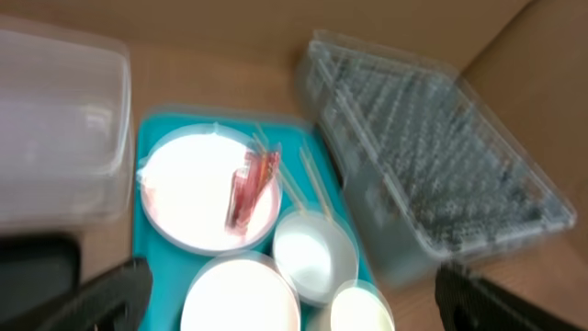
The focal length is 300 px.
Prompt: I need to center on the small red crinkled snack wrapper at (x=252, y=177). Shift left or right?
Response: Left.

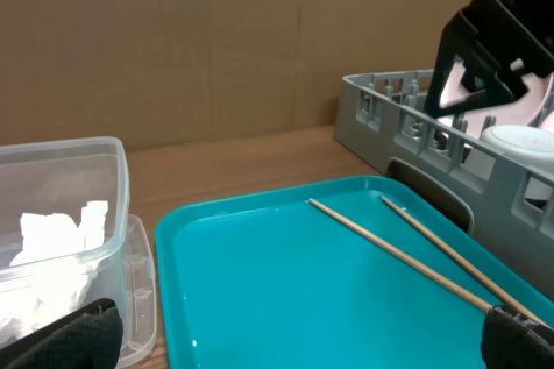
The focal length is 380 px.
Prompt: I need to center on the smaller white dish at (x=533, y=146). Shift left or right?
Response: Right.

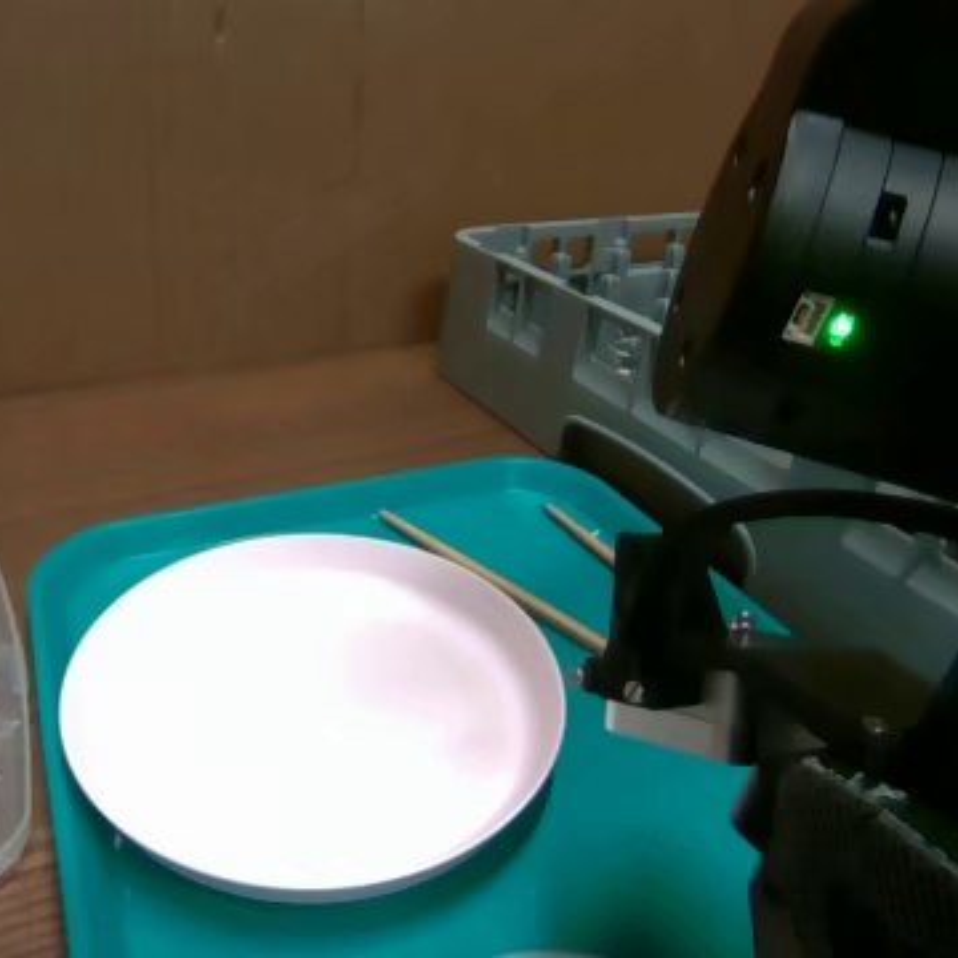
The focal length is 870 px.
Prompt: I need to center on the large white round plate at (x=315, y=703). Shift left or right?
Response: Left.

